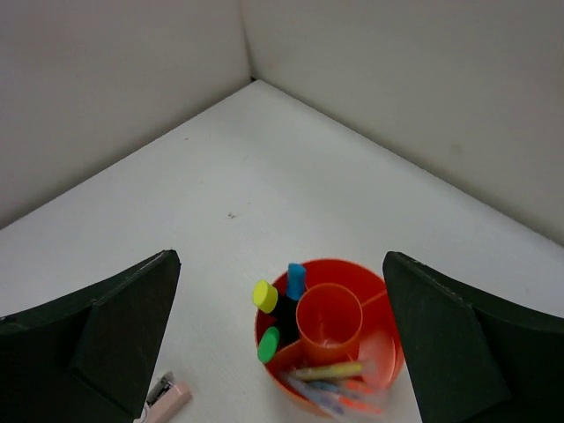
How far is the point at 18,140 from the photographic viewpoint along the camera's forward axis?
57.5 cm

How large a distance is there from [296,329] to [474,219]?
335 mm

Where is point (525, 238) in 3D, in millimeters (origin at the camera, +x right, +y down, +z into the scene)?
(341, 39, 474)

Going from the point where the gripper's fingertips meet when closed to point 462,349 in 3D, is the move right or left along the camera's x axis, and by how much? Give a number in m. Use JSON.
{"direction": "right", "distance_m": 0.045}

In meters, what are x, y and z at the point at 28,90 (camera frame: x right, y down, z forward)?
(-0.397, -0.190, 0.544)

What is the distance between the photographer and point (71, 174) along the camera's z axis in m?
0.67

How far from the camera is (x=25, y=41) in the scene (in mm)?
509

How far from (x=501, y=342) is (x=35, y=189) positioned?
759mm

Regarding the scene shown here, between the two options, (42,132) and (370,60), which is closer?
(370,60)

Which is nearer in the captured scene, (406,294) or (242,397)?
(406,294)

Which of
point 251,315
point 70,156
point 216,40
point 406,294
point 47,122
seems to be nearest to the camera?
point 406,294

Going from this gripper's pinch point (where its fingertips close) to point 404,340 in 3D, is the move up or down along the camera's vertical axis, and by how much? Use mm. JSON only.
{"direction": "down", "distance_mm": 26}

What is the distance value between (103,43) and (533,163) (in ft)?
2.20

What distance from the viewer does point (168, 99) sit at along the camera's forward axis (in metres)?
0.72

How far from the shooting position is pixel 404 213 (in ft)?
1.72

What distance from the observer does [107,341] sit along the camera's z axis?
0.296 feet

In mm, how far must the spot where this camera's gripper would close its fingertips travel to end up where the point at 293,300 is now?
213

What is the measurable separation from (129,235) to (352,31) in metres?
0.48

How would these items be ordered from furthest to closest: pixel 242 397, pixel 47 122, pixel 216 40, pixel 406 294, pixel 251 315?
1. pixel 216 40
2. pixel 47 122
3. pixel 251 315
4. pixel 242 397
5. pixel 406 294

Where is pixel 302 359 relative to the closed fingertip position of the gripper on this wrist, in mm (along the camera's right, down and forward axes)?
(23, 125, 189)

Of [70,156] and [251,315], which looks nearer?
[251,315]

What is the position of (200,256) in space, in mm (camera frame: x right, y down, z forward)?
(-117, 70, 519)

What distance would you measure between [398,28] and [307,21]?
188 millimetres

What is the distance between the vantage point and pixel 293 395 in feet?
0.99

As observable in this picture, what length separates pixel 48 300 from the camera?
19.74 inches

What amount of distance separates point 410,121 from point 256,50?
40.0 cm

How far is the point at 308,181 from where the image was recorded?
1.942 ft
